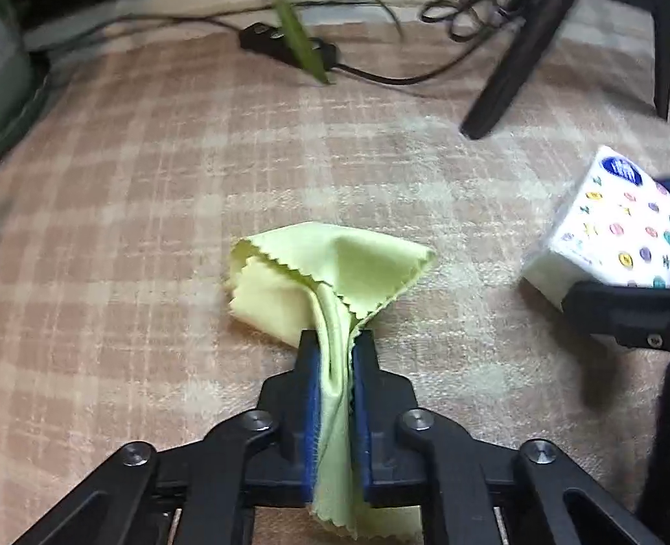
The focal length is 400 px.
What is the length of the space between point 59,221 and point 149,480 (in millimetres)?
159

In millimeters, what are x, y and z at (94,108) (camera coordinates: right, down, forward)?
(-158, -104, 208)

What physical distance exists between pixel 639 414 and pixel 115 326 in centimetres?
20.5

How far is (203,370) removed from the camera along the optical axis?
129 millimetres

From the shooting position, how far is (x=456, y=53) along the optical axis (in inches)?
8.59

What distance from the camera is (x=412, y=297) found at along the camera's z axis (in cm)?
14.0

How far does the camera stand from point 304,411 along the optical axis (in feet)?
0.28

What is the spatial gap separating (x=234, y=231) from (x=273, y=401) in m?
0.09

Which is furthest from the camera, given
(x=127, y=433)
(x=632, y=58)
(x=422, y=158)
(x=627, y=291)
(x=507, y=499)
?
(x=632, y=58)

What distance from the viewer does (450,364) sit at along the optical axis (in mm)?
128

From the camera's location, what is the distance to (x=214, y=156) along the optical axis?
0.584 feet

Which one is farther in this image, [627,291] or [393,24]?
[393,24]

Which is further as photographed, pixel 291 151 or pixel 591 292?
pixel 291 151

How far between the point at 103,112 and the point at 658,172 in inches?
13.34

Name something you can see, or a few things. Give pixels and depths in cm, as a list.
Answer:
- light green cloth [324, 273]: 12.2 cm

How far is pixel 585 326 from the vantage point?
112 millimetres

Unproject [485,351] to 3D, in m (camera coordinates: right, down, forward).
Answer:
(0.052, 0.028, 0.129)

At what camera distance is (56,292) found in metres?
0.14
